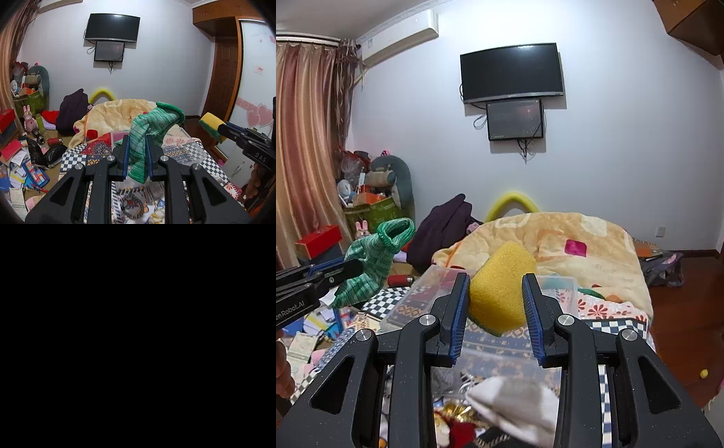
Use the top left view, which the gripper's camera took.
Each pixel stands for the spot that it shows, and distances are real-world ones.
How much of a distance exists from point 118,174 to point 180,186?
0.043 m

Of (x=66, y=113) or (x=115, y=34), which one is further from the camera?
(x=115, y=34)

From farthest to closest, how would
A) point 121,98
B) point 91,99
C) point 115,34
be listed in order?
point 121,98, point 91,99, point 115,34

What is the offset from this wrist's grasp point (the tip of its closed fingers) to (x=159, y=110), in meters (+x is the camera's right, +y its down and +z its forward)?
(0.030, -0.035, 0.014)

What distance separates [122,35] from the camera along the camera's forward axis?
1168 mm

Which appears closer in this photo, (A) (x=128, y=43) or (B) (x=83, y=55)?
(B) (x=83, y=55)

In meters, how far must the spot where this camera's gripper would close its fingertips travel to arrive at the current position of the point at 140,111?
0.717

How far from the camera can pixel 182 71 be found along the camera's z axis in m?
1.710

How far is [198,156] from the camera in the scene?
1.004 ft

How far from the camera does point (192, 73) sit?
1.780 metres

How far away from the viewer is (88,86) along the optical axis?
1396 mm

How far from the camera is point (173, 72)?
5.501ft

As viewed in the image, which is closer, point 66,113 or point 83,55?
point 66,113

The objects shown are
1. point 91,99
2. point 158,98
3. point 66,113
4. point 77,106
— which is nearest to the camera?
point 66,113

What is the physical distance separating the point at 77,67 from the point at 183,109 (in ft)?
6.875

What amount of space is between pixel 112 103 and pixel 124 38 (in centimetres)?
98.1

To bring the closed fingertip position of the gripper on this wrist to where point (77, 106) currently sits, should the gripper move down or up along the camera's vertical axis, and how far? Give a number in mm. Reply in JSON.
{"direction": "up", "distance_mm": 73}

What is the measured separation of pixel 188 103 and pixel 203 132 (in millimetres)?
690

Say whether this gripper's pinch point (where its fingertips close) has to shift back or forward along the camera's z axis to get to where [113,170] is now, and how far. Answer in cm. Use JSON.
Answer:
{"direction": "back", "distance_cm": 6.2}

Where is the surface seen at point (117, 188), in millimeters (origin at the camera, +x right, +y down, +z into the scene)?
(-51, 190, 206)

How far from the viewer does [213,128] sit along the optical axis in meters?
0.152

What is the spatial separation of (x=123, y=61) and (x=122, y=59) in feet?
0.268

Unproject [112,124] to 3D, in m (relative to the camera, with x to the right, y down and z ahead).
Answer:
(-0.182, 0.090, 0.721)

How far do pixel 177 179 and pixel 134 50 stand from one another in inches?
63.32

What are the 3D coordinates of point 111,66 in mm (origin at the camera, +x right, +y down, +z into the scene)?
(-380, -633, 1382)

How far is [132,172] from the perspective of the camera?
0.363 ft

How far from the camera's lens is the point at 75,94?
2.788ft
